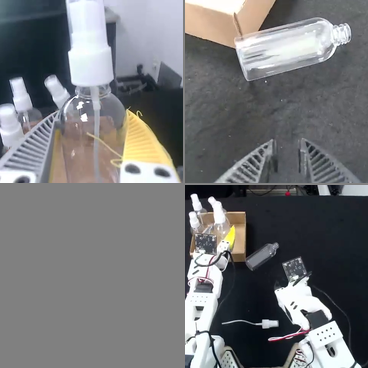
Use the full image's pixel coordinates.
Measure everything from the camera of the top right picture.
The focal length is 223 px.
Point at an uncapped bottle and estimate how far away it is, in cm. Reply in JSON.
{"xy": [288, 46], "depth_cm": 20.7}
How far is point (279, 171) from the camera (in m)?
0.196
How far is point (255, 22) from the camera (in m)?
0.240
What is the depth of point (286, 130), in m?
0.210
